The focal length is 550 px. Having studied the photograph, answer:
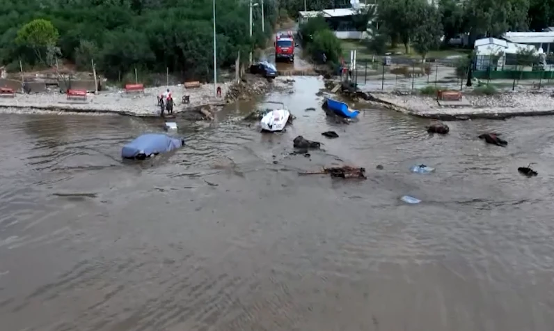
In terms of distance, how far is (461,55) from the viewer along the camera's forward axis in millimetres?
50312

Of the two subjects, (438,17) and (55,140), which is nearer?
(55,140)

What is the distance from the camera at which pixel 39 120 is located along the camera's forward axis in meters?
27.7

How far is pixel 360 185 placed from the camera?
20.2 metres

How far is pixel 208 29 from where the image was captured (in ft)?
119

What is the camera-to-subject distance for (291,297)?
42.9ft

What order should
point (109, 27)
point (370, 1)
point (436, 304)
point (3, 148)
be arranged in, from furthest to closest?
point (370, 1) → point (109, 27) → point (3, 148) → point (436, 304)

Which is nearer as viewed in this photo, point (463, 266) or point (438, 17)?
point (463, 266)

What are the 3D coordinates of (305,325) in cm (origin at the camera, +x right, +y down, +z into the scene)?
(62, 353, 1207)

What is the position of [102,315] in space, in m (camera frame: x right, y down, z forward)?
(-3.91, 3.36, 12.23)

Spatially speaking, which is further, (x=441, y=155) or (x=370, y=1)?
(x=370, y=1)

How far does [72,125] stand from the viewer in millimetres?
26938

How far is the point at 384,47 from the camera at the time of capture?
4994cm

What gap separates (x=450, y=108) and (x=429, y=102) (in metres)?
1.55

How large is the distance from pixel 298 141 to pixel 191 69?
580 inches

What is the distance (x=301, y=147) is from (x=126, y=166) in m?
7.48

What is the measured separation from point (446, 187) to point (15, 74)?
30.8 m

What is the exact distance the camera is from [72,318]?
1212cm

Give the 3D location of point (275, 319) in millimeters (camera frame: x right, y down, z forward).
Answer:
(-39, 3453, 12250)

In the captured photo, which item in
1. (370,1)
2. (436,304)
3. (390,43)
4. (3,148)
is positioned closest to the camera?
(436,304)

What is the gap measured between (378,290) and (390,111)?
61.9 feet

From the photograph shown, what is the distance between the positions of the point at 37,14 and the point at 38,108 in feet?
62.3

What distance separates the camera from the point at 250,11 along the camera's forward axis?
146ft
